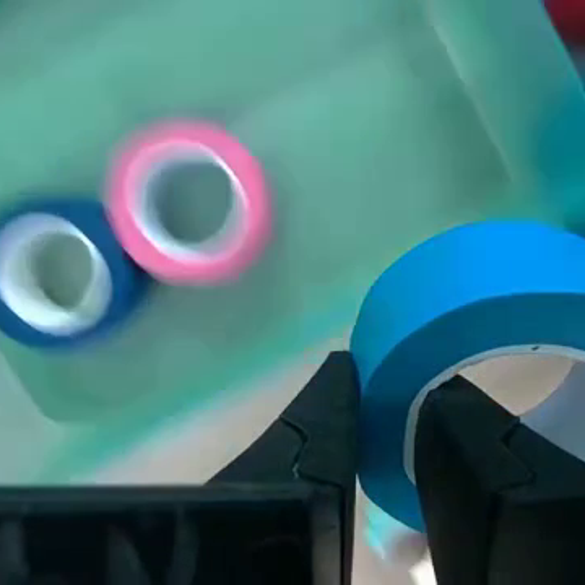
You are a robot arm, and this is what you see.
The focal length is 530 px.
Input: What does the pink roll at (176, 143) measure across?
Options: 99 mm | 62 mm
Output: 62 mm
